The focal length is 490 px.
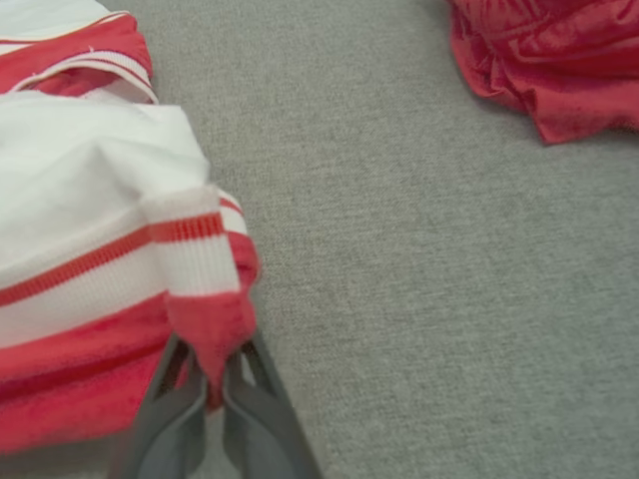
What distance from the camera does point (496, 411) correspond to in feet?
0.447

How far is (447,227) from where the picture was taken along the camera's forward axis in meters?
0.173

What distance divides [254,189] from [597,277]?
10.8cm

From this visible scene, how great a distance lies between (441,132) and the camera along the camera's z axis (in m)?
0.203

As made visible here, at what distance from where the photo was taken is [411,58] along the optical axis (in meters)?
0.239

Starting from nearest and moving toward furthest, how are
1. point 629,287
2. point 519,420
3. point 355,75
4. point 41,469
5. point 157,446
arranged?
point 157,446 → point 41,469 → point 519,420 → point 629,287 → point 355,75

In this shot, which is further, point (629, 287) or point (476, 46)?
point (476, 46)

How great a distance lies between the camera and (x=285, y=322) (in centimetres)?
14.4

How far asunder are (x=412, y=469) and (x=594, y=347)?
0.063 metres

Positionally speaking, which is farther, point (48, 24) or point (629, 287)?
point (48, 24)

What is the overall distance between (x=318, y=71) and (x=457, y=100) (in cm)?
5.8

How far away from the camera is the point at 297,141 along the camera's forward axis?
7.70 inches

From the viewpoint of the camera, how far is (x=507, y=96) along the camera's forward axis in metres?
0.210

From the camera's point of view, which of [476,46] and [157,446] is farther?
[476,46]

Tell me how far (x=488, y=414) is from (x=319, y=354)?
0.044 m

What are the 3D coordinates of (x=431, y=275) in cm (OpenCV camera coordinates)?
(3.3, 1.1, 16.0)

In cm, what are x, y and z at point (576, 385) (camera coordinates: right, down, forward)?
(6.6, 3.9, 14.4)

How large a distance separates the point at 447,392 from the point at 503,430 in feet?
0.050

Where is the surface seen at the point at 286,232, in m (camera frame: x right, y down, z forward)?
(-0.011, -0.002, 0.165)

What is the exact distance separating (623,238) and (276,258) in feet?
0.351

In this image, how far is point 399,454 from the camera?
12.7 centimetres

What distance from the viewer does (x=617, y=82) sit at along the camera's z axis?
208 millimetres

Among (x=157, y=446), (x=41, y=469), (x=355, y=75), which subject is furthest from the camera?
(x=355, y=75)
